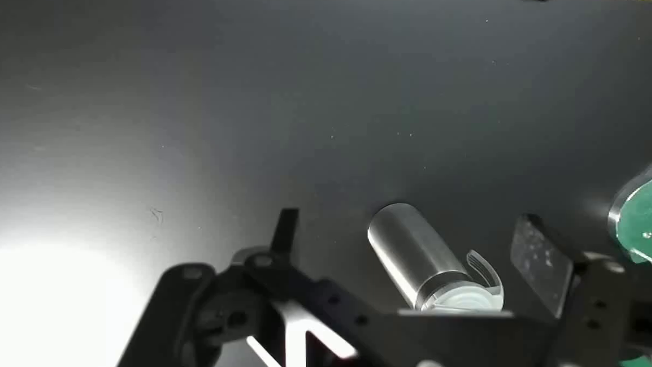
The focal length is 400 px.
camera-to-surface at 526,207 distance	679 mm.
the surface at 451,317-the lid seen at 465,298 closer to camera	The surface at 451,317.
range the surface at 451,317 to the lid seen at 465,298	358 mm.
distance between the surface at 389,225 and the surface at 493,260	250 mm.
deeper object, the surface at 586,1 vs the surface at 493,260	The surface at 493,260.
